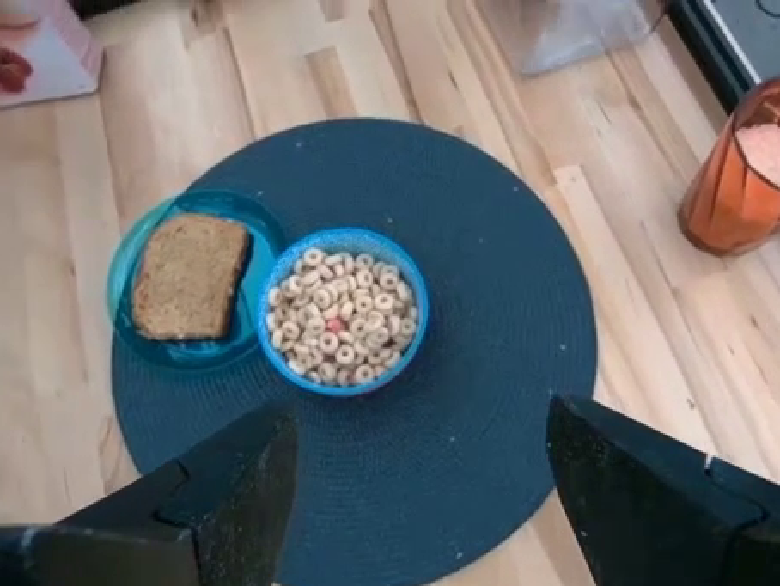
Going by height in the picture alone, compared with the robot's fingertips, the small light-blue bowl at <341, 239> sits higher.
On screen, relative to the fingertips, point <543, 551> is lower.
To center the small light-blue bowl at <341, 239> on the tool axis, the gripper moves 4 centimetres left and 4 centimetres down.
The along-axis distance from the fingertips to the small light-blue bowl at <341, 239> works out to 30 centimetres.
